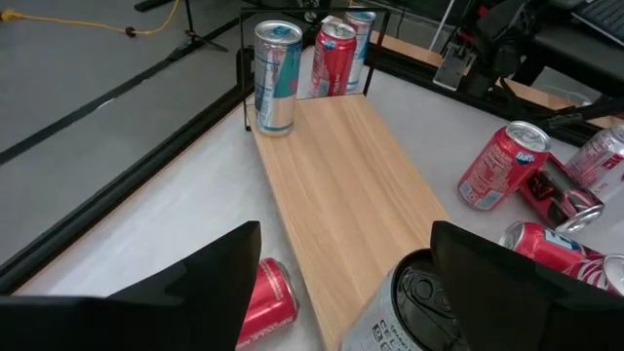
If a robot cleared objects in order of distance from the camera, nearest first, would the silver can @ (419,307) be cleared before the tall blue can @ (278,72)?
yes
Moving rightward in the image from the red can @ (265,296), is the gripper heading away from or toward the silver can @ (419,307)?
toward
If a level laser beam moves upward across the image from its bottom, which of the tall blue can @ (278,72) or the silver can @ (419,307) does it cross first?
the silver can
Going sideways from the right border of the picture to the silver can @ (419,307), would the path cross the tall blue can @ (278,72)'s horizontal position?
no
